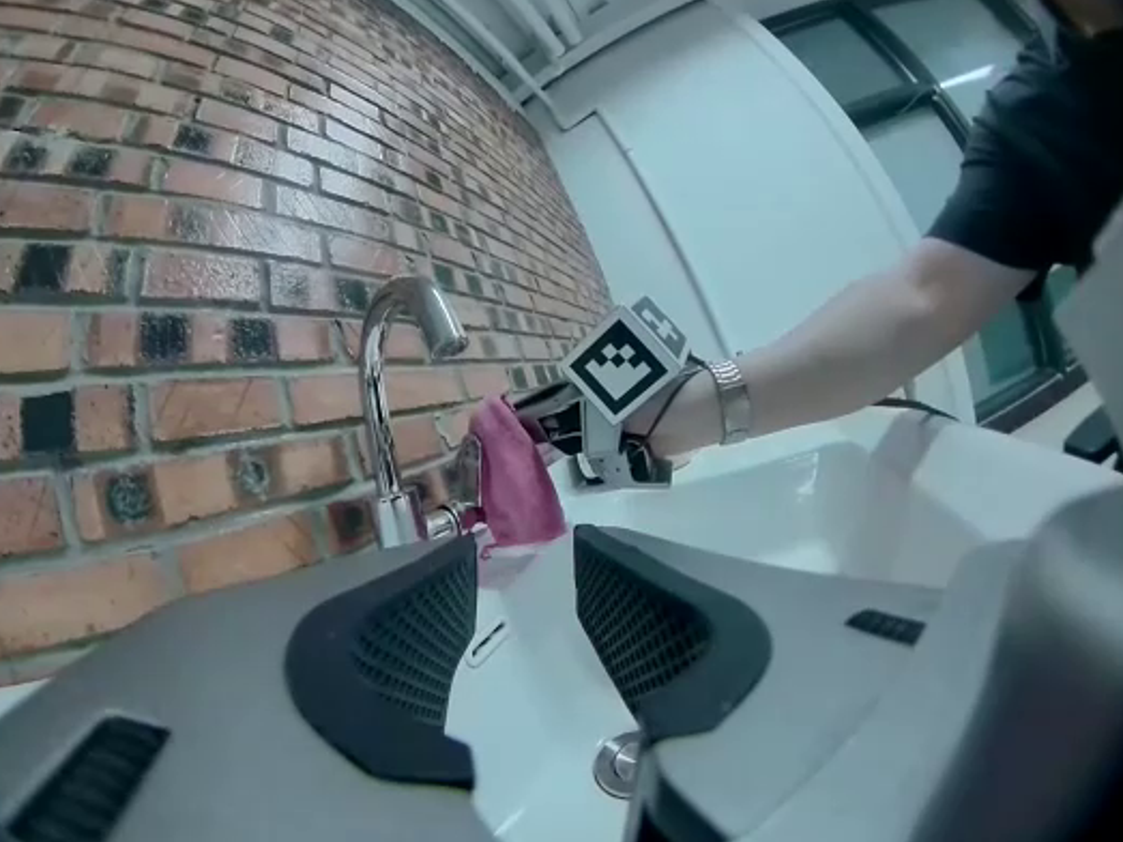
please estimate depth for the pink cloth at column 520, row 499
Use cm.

27.8

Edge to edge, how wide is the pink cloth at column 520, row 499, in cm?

5.9

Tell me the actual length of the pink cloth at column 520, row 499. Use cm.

13.3

